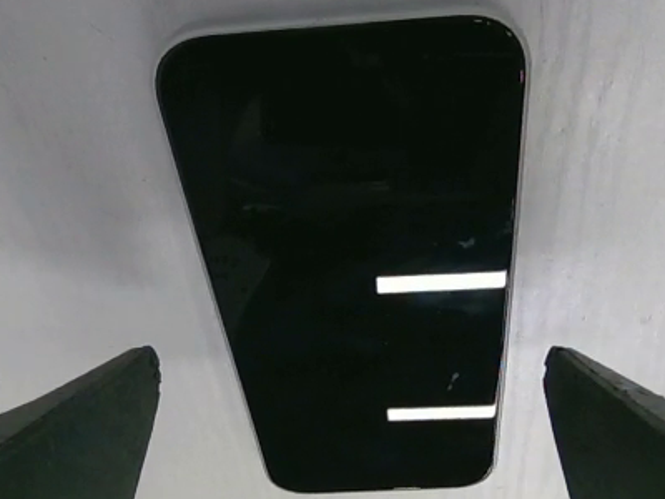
[request] which is nearer, the spot at pixel <225, 441> or the spot at pixel <255, 185>
[A] the spot at pixel <225, 441>
[B] the spot at pixel <255, 185>
[reply] B
[request] Which is nearer to the camera, would you say: the spot at pixel <589, 20> or the spot at pixel <383, 291>?
[A] the spot at pixel <589, 20>
[B] the spot at pixel <383, 291>
[reply] A
[request] How far away from the viewer does the spot at pixel <145, 172> sit?
[A] 0.14 m
[B] 0.07 m
[reply] A
